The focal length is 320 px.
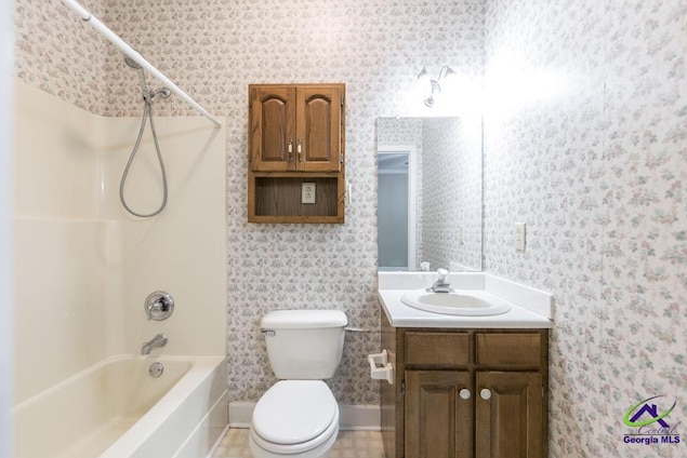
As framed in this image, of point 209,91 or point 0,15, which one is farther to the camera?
point 209,91

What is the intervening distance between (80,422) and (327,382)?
1.30 m

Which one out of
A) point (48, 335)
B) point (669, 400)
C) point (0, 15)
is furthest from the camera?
point (48, 335)

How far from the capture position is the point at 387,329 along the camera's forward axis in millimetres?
1616

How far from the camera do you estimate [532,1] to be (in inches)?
56.2

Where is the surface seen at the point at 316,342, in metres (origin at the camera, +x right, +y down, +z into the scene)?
(-0.15, 0.64, 1.79)

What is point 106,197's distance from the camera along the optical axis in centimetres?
196

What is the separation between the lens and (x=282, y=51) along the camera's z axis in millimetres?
1966

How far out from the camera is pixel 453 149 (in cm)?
196

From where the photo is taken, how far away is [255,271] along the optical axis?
1.98m

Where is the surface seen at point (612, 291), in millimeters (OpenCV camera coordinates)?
(826, 191, 981)

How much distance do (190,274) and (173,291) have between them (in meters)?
0.15

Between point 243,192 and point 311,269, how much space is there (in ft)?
2.08

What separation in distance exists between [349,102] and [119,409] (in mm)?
2272

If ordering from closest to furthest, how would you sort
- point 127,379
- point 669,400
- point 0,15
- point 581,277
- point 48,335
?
point 0,15 < point 669,400 < point 581,277 < point 48,335 < point 127,379

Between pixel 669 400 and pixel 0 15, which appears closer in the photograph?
pixel 0 15

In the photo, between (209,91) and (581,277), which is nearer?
(581,277)

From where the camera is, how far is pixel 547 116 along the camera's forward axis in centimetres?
131

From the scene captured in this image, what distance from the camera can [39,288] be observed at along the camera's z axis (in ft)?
4.97

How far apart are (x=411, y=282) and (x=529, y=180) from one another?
843mm

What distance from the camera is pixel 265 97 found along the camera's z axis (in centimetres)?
180

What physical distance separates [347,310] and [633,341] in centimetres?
135

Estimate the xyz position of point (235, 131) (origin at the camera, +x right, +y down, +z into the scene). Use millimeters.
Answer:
(-673, -608, 1986)
